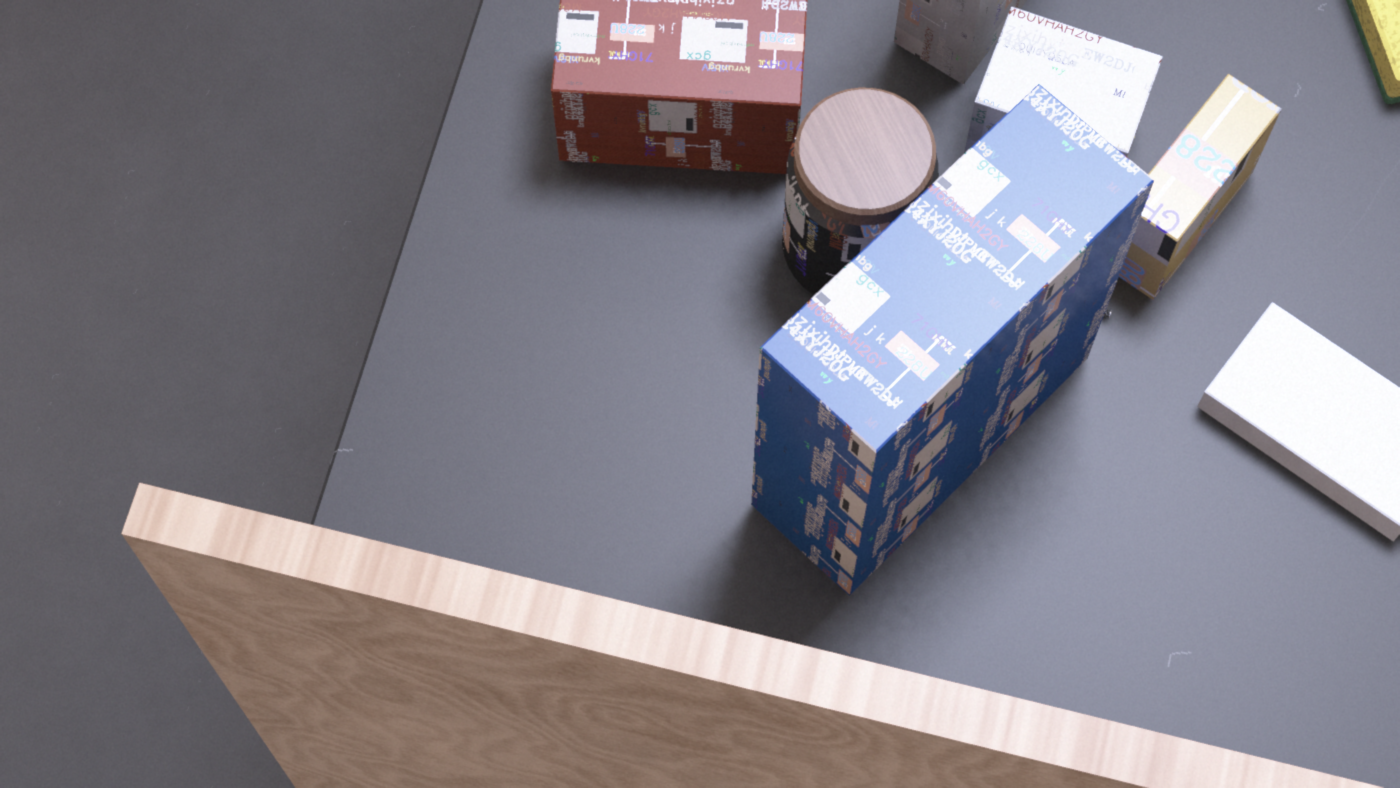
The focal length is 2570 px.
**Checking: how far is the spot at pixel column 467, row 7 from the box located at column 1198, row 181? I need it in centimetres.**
I get 112.0 centimeters.

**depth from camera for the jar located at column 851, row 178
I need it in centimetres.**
111.2 centimeters.

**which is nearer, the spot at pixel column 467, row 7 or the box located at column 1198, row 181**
That's the box located at column 1198, row 181.

